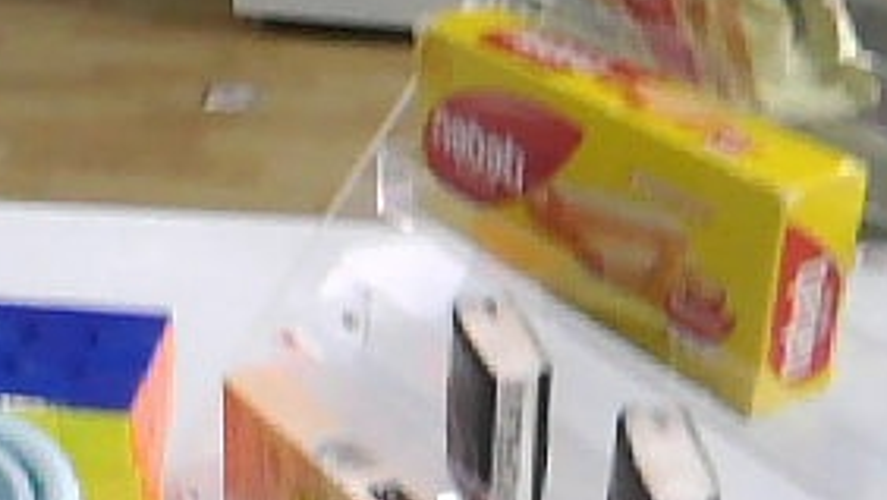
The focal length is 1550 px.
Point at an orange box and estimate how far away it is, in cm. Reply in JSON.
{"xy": [696, 224], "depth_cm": 50.8}
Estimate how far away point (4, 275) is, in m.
0.900
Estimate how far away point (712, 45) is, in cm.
53.7
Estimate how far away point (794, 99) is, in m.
0.533
